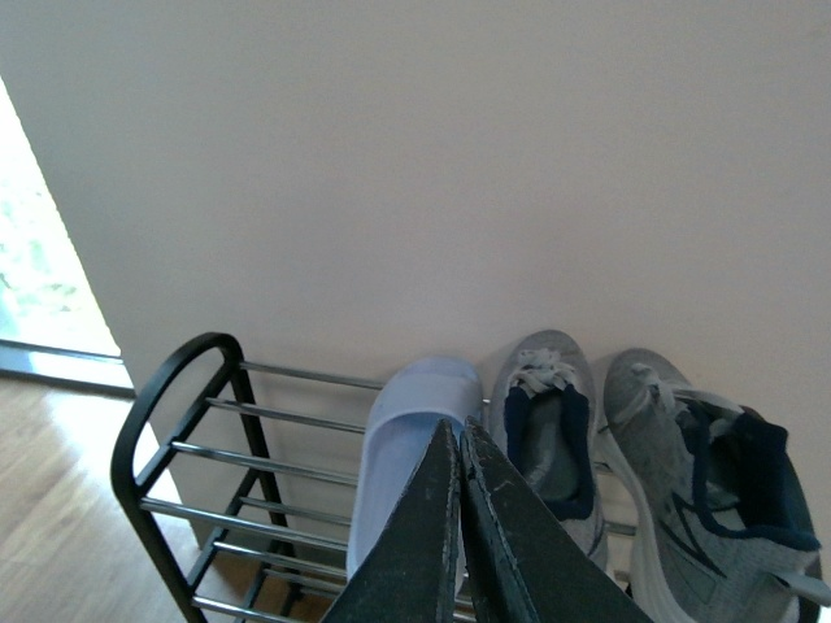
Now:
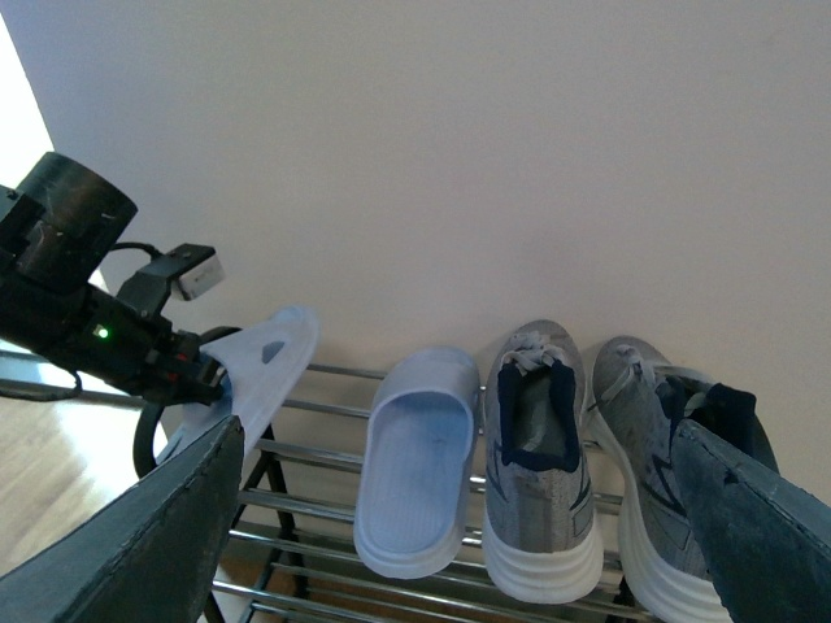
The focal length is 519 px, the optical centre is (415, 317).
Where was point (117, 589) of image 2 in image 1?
on the gripper
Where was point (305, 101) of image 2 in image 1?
[297, 93]
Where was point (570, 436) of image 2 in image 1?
[584, 474]
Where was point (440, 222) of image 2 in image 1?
[443, 226]
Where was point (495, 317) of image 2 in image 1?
[500, 326]
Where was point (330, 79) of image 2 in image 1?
[323, 69]
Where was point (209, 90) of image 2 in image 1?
[192, 79]
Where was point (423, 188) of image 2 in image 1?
[425, 189]
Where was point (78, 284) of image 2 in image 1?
moved
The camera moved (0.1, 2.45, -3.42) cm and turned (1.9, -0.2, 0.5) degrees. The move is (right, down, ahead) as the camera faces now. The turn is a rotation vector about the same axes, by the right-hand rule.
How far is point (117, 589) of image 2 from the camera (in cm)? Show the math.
In image 1: it moves with the camera, so can't triangulate
Depth ≈ 6.3 cm
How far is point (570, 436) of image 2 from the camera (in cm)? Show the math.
In image 1: (584, 474)
Lens distortion: small
With the camera's turn undone = (584, 474) rotated by (-1.9, 0.2, -0.5) degrees = (589, 492)
Disparity in y = 492 − 436 = 56 px
Pixels from centre = 492 − 317 = 175 px
Depth = (focal length × move down − pixels from centre × move ahead) / disparity = (519 × 2.45 − 175 × (-3.42)) / 56 = (1271.55 − (-598.5)) / 56 = 1870.05 / 56 = 33.4 cm
